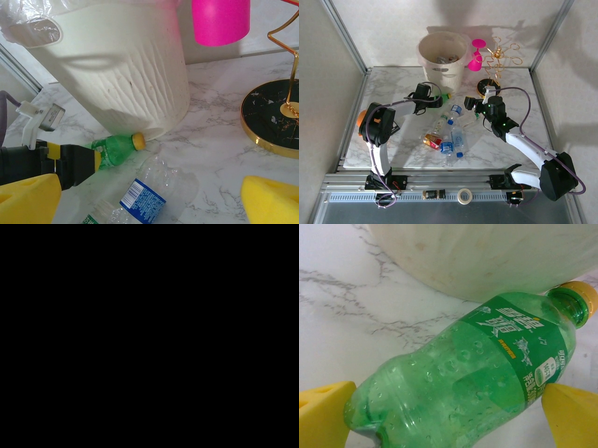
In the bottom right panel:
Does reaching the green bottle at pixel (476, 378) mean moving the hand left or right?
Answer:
Right
